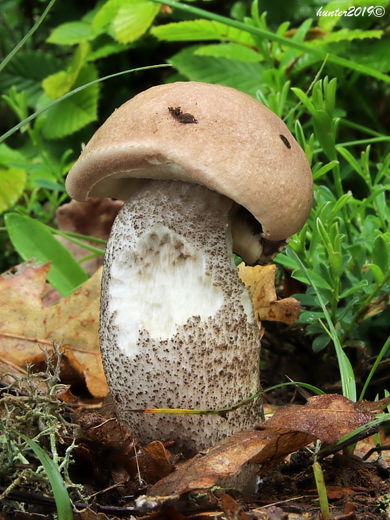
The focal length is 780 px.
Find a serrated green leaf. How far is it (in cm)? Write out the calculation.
Position in the image: (201, 32)
Endpoints: (151, 30), (251, 36)
Span in the image = sqrt((251 - 151)**2 + (36 - 30)**2) = 100 px
Actual span ~ 5.6 cm
Distance from the camera = focal length * actual span / span in the image = 780 * 5.6 / 100 = 43.7 cm
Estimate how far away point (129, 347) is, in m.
0.285
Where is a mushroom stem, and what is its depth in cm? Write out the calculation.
Position in the image: (178, 317)
Endpoints: (162, 181), (192, 450)
Span in the image = sqrt((192 - 162)**2 + (450 - 181)**2) = 271 px
Actual span ~ 10.0 cm
Distance from the camera = focal length * actual span / span in the image = 780 * 10.0 / 271 = 28.8 cm
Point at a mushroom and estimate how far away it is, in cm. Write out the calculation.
Position in the image: (188, 250)
Endpoints: (175, 440), (201, 84)
Span in the image = sqrt((201 - 175)**2 + (440 - 84)**2) = 357 px
Actual span ~ 13.1 cm
Distance from the camera = focal length * actual span / span in the image = 780 * 13.1 / 357 = 28.6 cm
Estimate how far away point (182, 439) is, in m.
0.283
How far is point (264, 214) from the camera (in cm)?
27.0
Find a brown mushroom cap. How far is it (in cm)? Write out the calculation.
Position in the image: (201, 153)
Endpoints: (93, 136), (310, 171)
Span in the image = sqrt((310 - 93)**2 + (171 - 136)**2) = 220 px
Actual span ~ 7.6 cm
Distance from the camera = focal length * actual span / span in the image = 780 * 7.6 / 220 = 26.9 cm
